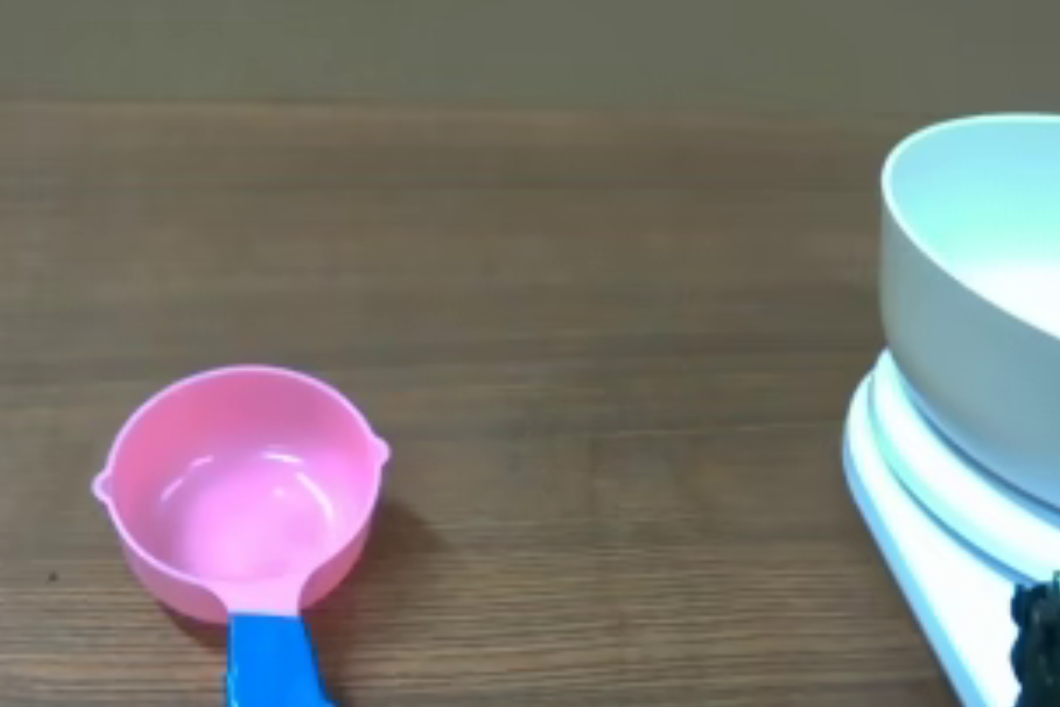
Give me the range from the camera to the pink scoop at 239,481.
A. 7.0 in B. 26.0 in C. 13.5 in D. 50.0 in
C.

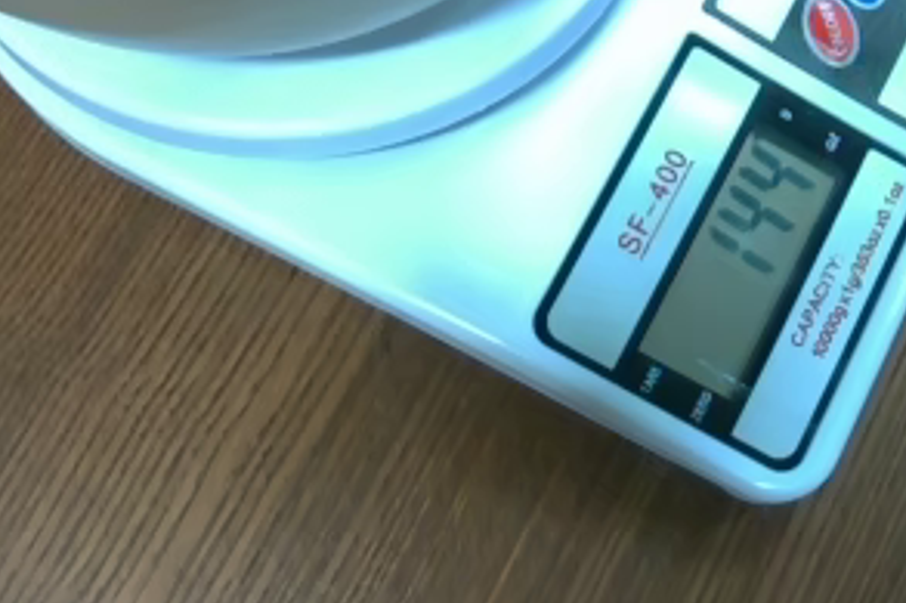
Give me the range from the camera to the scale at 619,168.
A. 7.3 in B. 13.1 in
A.

